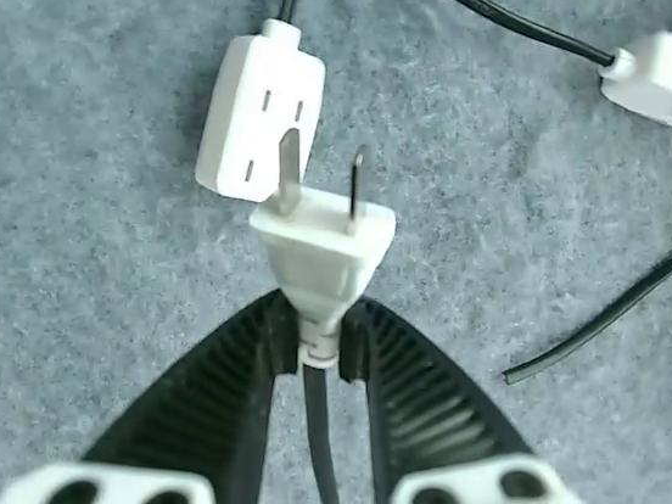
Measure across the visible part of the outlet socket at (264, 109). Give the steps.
Physical span: about 6.0 cm
Opposite edges: (242, 199), (286, 23)
Span in pixels = sqrt((286 - 242)^2 + (199 - 23)^2) = 181 px
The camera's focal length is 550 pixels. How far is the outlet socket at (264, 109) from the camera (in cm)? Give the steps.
Depth = focal length * physical span / span in pixels = 550 * 6.0 / 181 = 18.2 cm
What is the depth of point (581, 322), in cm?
25.3
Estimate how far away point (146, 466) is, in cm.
7.8
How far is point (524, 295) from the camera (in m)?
0.24
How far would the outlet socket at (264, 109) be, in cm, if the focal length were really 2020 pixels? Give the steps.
Depth = focal length * physical span / span in pixels = 2020 * 6.0 / 181 = 67.0 cm
